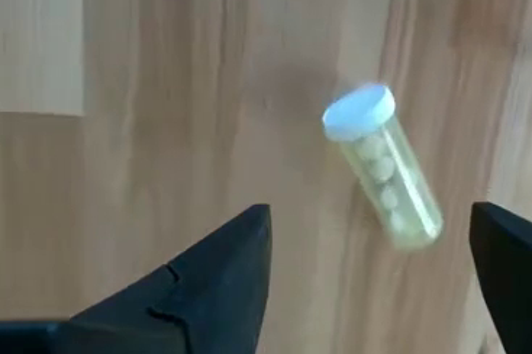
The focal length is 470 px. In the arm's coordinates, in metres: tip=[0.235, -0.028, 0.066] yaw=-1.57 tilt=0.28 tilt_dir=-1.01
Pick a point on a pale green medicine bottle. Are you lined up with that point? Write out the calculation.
Pale green medicine bottle: pixel (358, 119)
Going straight down, the gripper lands at: (312, 145)
Error right in the image ~ 0.015 m
Error up in the image ~ 0.012 m
Image right, in the arm's axes = (cos(yaw), sin(yaw)) = (cos(-1.57), sin(-1.57)) = (0.001, -1.000)
Image up, in the arm's axes = (-sin(yaw), cos(yaw)) = (1.000, 0.001)
Move = error right * image right + error up * image up = 0.015 * (0.001, -1.000) + 0.012 * (1.000, 0.001) = (0.012, -0.015) m
New position = tip + move = (0.235, -0.028) + (0.012, -0.015) = (0.247, -0.043) m
Distance to move = sqrt(0.012**2 + (-0.015)**2) = 0.019 m
Lined up (within 0.02 m)? 0.019 < 0.02, so yes
